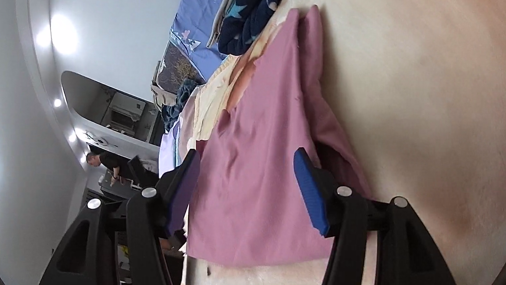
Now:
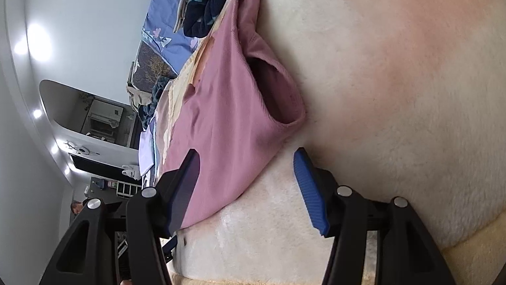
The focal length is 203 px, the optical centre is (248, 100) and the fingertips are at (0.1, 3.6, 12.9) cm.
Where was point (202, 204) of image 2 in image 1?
[236, 252]
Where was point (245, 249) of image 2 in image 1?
out of view
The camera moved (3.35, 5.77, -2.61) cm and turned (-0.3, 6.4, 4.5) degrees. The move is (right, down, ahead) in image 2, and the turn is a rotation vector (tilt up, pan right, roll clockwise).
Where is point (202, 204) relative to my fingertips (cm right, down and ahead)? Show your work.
In image 1: (236, 252)
Lens distortion: too large to triangulate
Estimated depth ≈ 20.7 cm
Right of the camera ≈ -5.2 cm
Down from the camera ≈ 11.8 cm
Offset = (right, down, depth) - fingertips = (-5.2, 11.8, 20.7) - (0.1, 3.6, 12.9) = (-5.3, 8.2, 7.8) cm
Between the fingers? no
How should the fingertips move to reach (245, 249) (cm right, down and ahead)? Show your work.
In image 1: out of view, so can't triangulate
Estimated depth ≈ 13.3 cm
Right of the camera ≈ -0.2 cm
Down from the camera ≈ 12.1 cm
Offset = (right, down, depth) - fingertips = (-0.2, 12.1, 13.3) - (0.1, 3.6, 12.9) = (-0.3, 8.5, 0.4) cm
Between the fingers? no
